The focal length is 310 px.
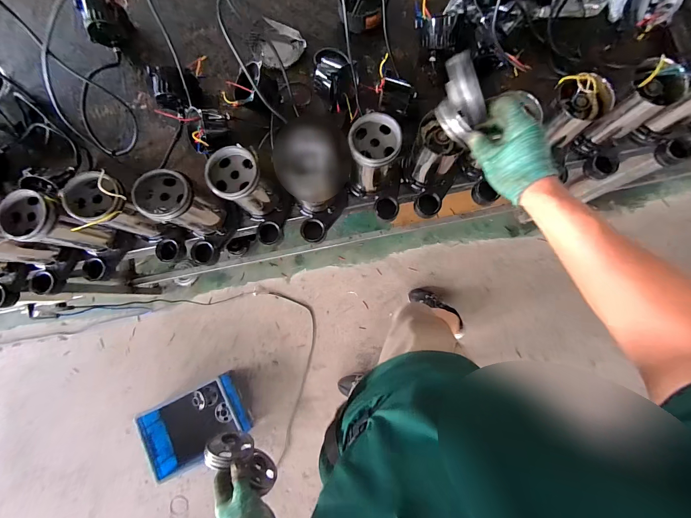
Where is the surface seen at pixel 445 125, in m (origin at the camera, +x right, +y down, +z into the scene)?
(0.147, -0.196, 0.453)

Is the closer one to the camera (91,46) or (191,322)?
(91,46)

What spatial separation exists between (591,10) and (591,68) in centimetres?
15.3

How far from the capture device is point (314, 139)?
0.511 meters

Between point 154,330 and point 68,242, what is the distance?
972 millimetres

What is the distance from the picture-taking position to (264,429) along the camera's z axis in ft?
4.610

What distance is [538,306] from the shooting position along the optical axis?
1447 mm

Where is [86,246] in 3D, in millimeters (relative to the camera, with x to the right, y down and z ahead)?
(-577, -27, 687)

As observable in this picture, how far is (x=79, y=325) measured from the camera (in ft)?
4.791

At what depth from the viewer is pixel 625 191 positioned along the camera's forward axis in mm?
1434

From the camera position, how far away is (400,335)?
73.6 cm

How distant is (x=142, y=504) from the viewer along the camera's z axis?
4.415ft

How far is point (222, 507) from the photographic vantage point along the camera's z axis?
0.515 metres

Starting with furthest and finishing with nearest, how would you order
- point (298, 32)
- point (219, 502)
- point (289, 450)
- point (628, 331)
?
point (289, 450), point (298, 32), point (219, 502), point (628, 331)

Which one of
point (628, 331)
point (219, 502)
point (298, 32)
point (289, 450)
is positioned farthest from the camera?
point (289, 450)

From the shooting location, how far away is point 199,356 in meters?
1.457

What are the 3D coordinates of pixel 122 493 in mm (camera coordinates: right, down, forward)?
(-994, 1045, 1372)

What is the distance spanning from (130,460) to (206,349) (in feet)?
1.910

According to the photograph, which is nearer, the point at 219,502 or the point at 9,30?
the point at 219,502

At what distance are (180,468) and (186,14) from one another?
169.2 centimetres

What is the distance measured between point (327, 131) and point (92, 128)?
631mm

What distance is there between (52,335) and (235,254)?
94.0cm

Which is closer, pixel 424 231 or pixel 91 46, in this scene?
pixel 91 46
